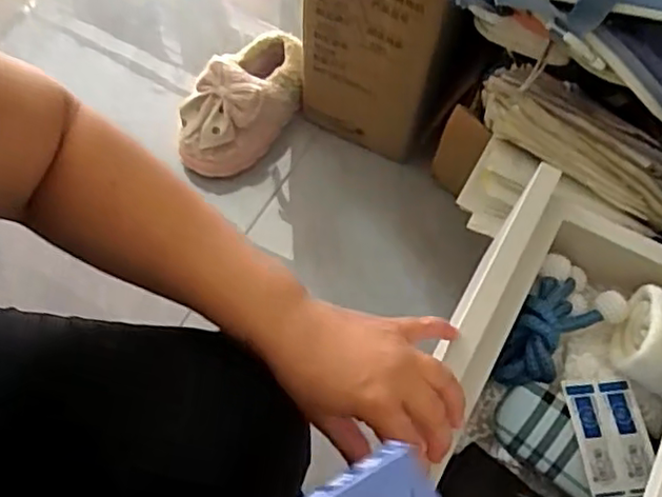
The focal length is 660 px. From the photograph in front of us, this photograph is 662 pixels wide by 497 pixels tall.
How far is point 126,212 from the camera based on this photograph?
15.32 inches

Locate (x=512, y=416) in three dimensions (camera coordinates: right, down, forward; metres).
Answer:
(0.137, 0.127, 0.501)

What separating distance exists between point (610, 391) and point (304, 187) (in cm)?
54.3

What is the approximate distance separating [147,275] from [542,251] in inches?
11.74

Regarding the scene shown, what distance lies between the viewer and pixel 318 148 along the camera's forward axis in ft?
3.192

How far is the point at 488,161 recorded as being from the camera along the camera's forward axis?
711mm

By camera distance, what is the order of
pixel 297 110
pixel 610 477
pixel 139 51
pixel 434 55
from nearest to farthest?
pixel 610 477, pixel 434 55, pixel 297 110, pixel 139 51

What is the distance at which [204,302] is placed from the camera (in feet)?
1.324

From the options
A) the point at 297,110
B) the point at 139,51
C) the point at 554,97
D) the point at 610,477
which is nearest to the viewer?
the point at 610,477

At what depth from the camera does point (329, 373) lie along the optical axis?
1.241ft

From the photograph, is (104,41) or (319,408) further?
(104,41)

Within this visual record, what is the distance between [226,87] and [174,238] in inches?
22.88

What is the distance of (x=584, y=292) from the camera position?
55.5 cm

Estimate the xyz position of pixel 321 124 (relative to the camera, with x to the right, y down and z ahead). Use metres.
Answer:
(-0.015, -0.187, 0.990)

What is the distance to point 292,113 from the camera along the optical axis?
39.25 inches

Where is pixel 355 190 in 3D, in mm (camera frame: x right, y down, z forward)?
(35, -84, 942)

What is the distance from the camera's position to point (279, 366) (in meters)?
0.390

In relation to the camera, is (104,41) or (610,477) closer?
(610,477)

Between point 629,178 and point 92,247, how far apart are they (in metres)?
0.528

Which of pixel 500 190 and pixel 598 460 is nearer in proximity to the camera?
pixel 598 460

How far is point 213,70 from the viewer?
922 mm

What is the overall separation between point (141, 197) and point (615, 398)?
0.375m

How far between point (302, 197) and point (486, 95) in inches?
12.18
